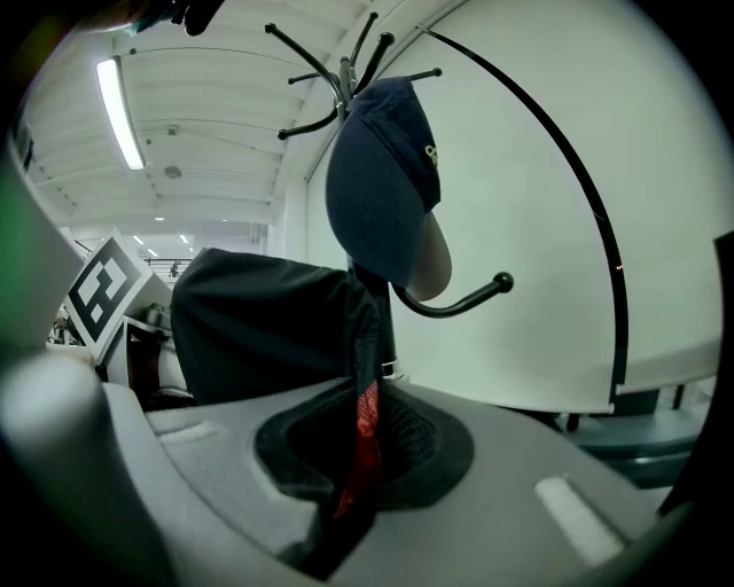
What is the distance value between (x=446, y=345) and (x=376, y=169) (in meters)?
0.500

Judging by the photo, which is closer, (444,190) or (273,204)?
(444,190)

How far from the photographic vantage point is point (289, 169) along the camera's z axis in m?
1.596

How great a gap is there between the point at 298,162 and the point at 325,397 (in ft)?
7.084

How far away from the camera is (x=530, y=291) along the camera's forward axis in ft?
1.021

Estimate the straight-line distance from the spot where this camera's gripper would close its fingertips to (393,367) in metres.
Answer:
0.052

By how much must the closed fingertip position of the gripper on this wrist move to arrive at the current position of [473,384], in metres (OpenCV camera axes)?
(0.293, 0.201, 0.295)

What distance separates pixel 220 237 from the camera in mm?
4001

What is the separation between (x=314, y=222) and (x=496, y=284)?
159.1 cm

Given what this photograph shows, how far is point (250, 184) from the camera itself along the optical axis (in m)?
1.925

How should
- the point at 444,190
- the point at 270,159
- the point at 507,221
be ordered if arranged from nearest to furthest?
the point at 507,221
the point at 444,190
the point at 270,159

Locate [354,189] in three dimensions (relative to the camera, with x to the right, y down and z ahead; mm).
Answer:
(-9, -66, 102)

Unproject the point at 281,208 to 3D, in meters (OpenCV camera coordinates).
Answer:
(-1.108, -1.068, 1.939)

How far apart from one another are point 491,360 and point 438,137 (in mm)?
737

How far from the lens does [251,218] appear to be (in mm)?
2331

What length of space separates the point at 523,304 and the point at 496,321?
0.079 m

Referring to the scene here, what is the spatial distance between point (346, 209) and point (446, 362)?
1.699 ft

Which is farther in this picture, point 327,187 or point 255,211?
point 255,211

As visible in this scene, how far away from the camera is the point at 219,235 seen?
156.44 inches

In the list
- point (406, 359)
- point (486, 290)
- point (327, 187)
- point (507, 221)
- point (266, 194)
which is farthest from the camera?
point (266, 194)

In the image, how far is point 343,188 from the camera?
0.101 m

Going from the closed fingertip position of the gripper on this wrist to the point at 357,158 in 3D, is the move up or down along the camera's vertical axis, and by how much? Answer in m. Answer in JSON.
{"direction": "up", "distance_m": 0.143}

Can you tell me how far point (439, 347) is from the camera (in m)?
0.496

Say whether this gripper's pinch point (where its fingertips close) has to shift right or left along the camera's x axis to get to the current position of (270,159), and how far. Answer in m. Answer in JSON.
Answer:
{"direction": "left", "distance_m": 1.190}

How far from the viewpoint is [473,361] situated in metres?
0.411

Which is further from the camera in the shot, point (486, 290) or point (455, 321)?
point (455, 321)

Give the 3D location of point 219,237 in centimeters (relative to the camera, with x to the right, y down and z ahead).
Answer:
(-432.8, -157.6, 398.9)
